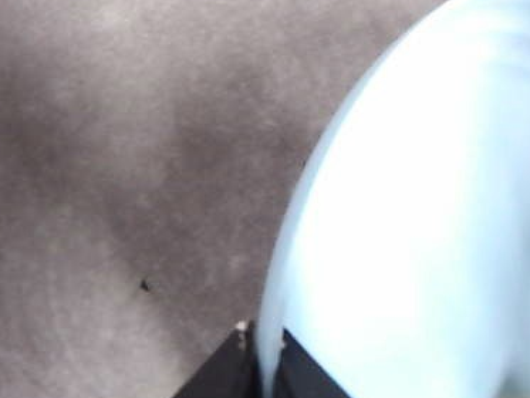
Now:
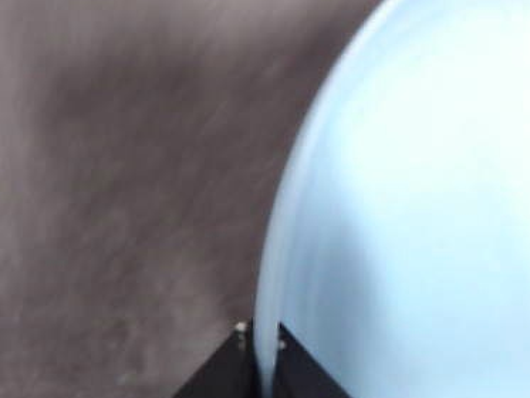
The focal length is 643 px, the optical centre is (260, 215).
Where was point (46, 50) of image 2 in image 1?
out of view
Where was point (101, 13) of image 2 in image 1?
out of view
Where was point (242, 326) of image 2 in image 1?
on the gripper
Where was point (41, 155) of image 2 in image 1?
out of view
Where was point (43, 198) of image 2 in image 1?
out of view
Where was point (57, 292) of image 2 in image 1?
out of view
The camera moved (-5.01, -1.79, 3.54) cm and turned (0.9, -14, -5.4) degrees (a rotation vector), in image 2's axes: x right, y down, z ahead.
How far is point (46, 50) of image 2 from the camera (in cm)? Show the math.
Match in image 1: out of view, so can't triangulate
Depth ~ 21.6 cm
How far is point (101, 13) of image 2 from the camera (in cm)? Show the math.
Match in image 1: out of view, so can't triangulate
Depth ~ 22.1 cm
